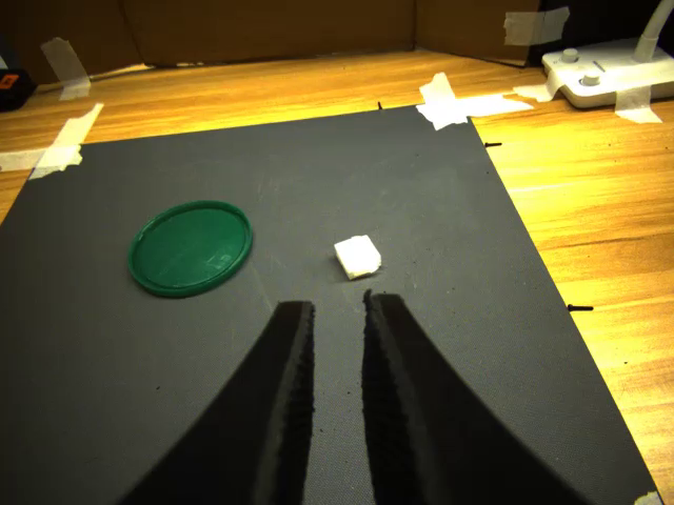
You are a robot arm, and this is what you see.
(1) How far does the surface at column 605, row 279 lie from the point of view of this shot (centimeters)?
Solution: 34 centimeters
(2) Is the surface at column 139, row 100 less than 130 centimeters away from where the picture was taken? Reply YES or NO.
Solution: YES
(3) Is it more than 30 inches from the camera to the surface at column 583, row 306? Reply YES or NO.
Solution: NO
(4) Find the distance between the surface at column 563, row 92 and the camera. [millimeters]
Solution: 480 millimeters
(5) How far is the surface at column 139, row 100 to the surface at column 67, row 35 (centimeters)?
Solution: 10 centimeters
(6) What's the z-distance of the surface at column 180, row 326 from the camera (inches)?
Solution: 14 inches
